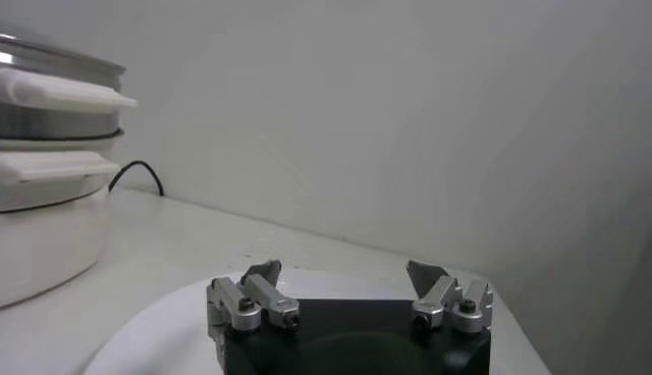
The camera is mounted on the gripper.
point 26,226 distance to camera: 27.8cm
point 26,226 ↔ point 93,236 distance: 7.4cm
point 355,198 distance to camera: 59.0cm
sensor-to-point 49,114 distance: 26.7cm
camera-nearest of point 268,29 and point 93,236: Point 93,236
point 374,54 distance from viewpoint: 53.8cm
point 328,153 depth: 58.3cm
